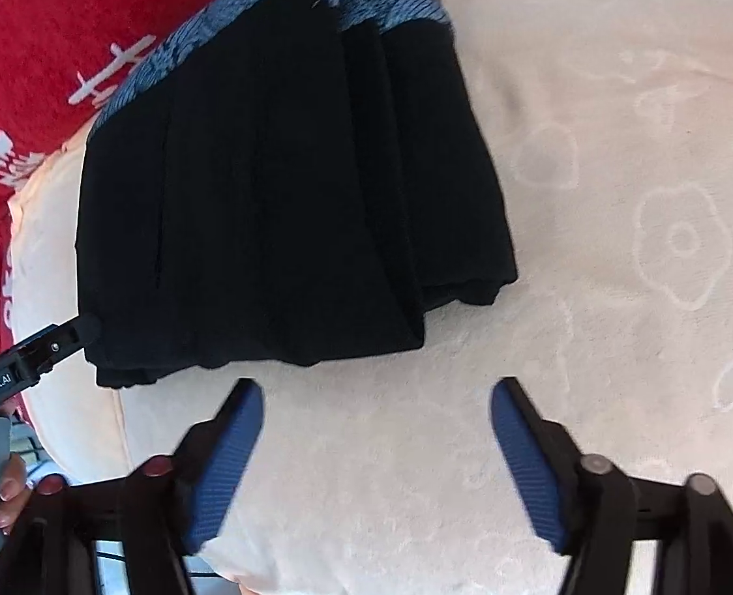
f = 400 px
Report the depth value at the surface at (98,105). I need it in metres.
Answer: 0.314
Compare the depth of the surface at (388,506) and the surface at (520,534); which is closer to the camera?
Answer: surface at (520,534)
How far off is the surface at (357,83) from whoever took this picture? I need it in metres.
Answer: 0.141
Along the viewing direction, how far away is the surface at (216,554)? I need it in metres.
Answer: 0.275
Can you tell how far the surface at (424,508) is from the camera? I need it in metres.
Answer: 0.185
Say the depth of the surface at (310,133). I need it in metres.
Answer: 0.141
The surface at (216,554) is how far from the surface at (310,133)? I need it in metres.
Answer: 0.329
